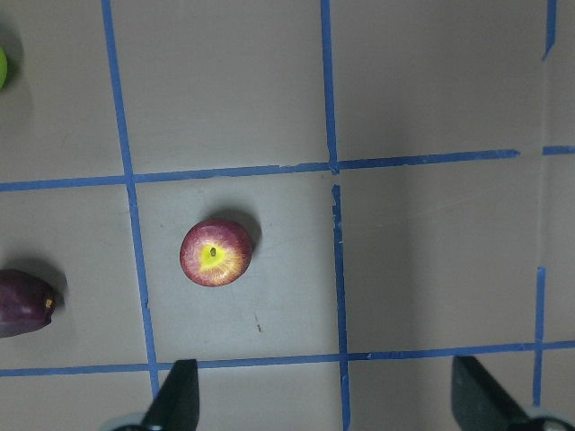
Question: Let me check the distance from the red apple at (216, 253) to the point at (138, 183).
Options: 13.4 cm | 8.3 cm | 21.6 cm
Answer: 13.4 cm

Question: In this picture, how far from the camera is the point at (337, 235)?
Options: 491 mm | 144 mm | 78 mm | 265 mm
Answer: 491 mm

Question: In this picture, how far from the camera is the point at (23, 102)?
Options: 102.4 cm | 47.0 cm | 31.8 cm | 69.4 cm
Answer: 47.0 cm

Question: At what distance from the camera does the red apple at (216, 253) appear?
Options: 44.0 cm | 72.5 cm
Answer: 44.0 cm

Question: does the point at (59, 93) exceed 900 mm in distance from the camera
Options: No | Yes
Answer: No

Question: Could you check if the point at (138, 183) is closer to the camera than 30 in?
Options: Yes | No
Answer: Yes

